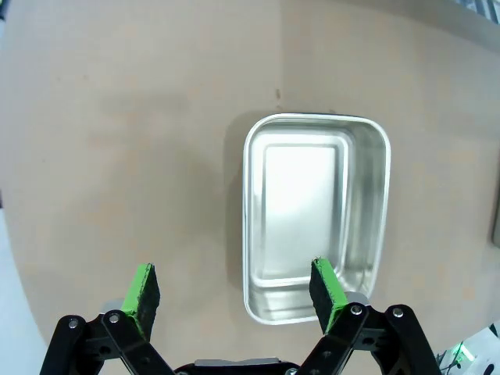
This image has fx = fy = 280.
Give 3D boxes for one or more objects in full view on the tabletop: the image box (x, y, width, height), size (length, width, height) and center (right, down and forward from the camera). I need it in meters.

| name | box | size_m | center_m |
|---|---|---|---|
| silver metal tray | [243, 113, 148, 211] | [0.208, 0.138, 0.034] | [0.062, 0.037, 0.268] |

